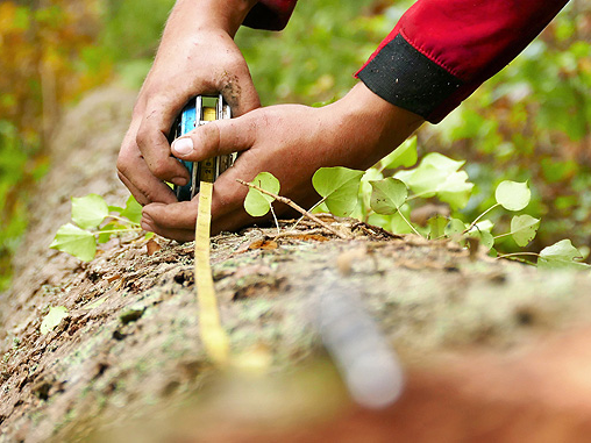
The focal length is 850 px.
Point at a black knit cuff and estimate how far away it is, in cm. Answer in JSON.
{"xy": [408, 78], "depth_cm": 80.0}
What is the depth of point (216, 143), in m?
0.792
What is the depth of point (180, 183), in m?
0.835
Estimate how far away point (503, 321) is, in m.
0.478
